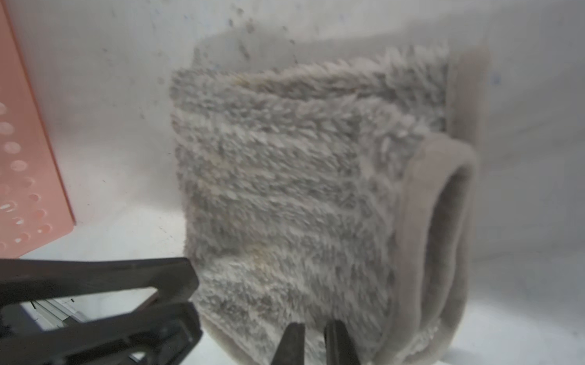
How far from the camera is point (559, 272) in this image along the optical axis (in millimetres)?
73

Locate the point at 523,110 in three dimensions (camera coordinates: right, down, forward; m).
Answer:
(0.062, -0.018, 0.066)

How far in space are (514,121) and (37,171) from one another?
0.327 metres

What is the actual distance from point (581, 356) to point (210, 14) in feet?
0.572

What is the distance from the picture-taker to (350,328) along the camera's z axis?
0.086 metres

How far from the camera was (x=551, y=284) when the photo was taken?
0.247ft

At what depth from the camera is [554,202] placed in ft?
0.224

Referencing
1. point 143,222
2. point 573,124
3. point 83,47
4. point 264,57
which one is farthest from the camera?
point 143,222

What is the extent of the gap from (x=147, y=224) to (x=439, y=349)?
19.1 centimetres

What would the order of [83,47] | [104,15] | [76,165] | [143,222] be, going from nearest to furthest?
1. [104,15]
2. [83,47]
3. [143,222]
4. [76,165]

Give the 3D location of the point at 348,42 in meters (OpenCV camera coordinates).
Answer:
(0.018, -0.042, 0.084)

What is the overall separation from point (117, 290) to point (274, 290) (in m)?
0.068

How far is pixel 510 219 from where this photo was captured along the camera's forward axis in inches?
2.99

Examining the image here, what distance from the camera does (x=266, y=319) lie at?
0.119 meters

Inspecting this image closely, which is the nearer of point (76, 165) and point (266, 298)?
point (266, 298)

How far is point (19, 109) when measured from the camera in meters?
0.224

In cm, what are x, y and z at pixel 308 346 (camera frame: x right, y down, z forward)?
(0.6, 5.9, 10.0)

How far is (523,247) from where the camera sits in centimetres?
7.7

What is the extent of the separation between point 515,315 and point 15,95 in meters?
0.332

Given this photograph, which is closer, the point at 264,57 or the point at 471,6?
the point at 471,6

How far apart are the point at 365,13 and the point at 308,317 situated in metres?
0.102

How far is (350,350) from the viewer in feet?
0.249

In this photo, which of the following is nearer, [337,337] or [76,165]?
[337,337]
